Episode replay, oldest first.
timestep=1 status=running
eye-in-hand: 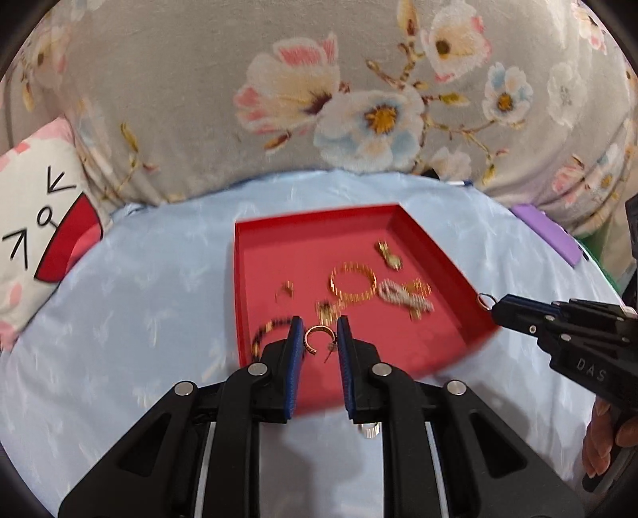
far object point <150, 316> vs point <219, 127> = point <219, 127>
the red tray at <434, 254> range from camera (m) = 0.289
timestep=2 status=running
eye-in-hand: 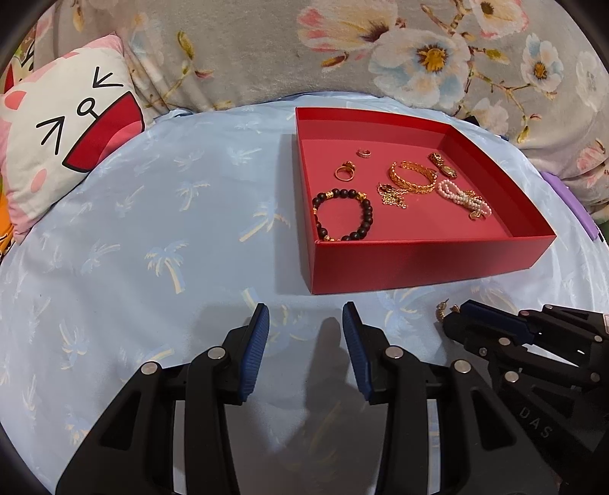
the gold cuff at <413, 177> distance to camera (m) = 0.247
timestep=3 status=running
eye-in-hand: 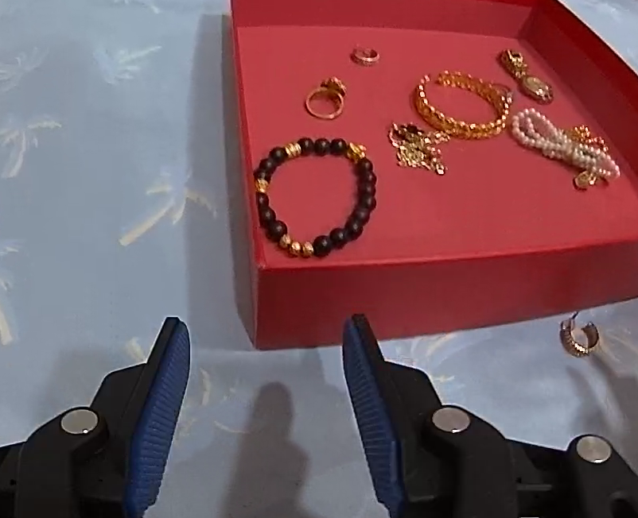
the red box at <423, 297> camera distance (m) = 0.153
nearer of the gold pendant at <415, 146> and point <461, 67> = gold pendant at <415, 146>
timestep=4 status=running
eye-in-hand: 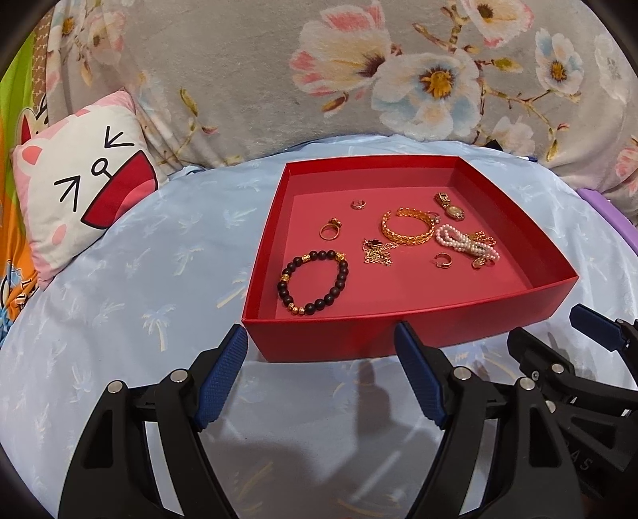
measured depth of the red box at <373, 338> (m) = 0.128
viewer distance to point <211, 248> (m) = 0.259
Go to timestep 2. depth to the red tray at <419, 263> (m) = 0.127
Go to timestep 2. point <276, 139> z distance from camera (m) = 0.294
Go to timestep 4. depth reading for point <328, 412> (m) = 0.121
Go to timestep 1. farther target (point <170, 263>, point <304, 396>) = point <170, 263>
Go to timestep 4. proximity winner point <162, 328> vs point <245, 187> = point <162, 328>
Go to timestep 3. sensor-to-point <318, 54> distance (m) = 0.287
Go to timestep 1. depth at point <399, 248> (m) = 0.348
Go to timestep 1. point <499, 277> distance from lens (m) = 0.311
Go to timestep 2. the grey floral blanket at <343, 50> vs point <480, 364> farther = grey floral blanket at <343, 50>
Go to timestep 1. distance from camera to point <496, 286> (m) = 0.298
